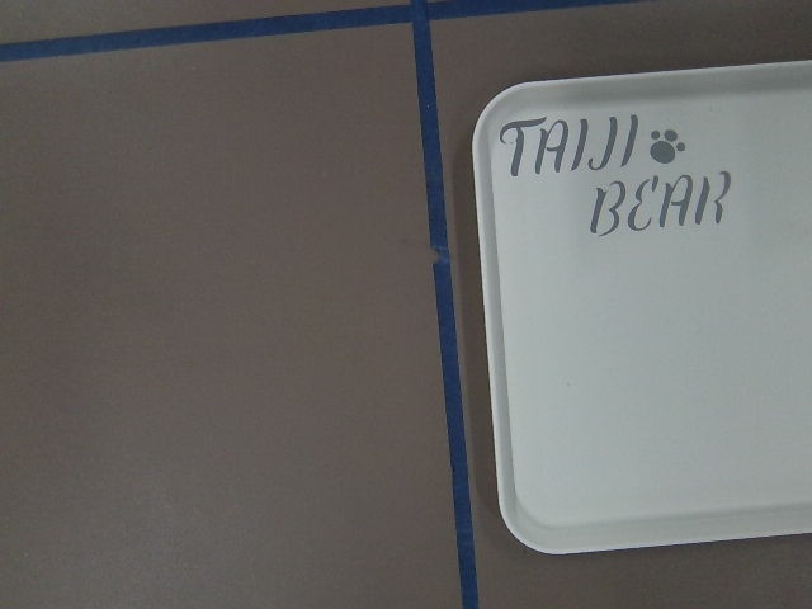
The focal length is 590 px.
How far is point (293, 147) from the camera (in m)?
0.335
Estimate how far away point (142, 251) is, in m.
0.340
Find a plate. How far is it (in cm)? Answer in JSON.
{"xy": [659, 331], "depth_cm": 34.0}
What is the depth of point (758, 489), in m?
0.346
